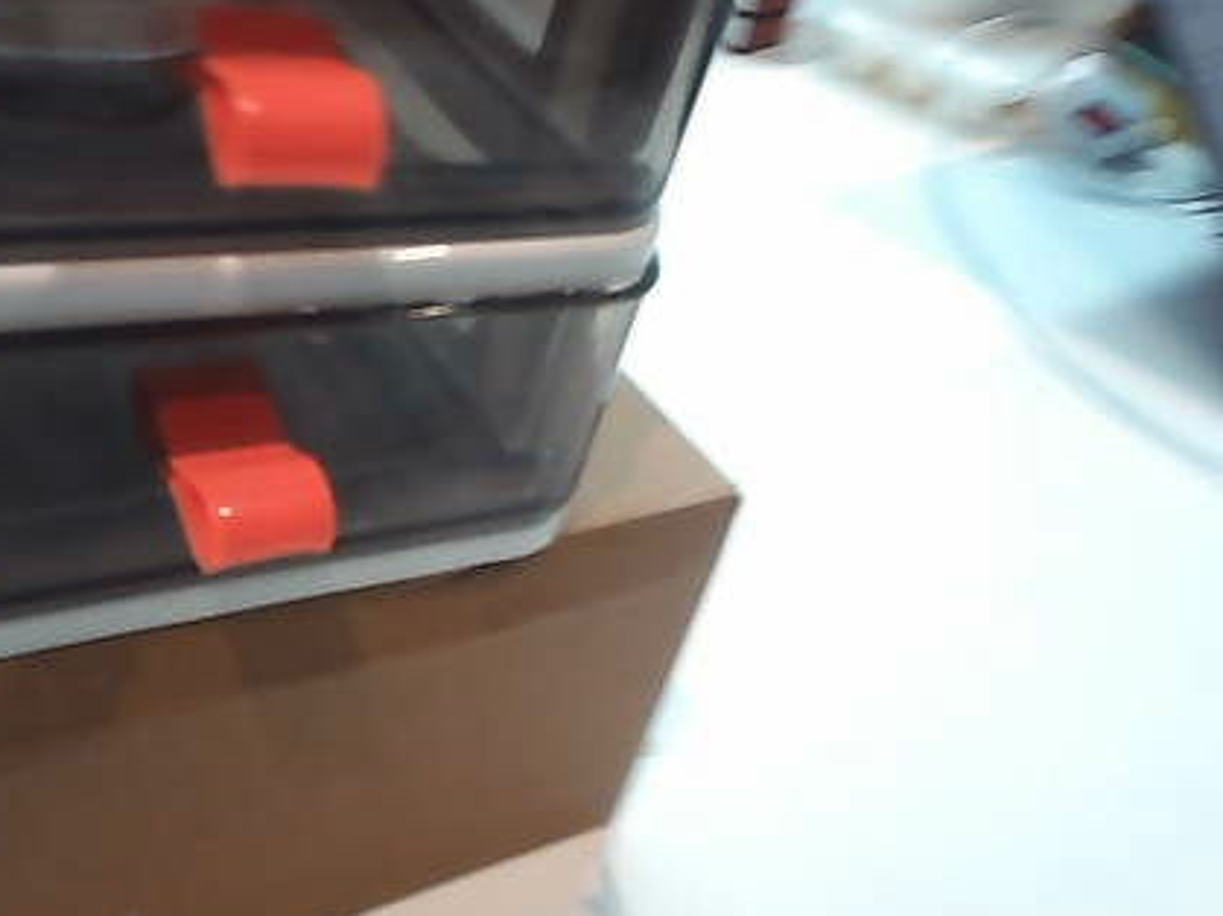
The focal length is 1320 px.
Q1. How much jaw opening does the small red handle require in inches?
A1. approximately 0.6 in

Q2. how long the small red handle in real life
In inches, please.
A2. approximately 1.0 in

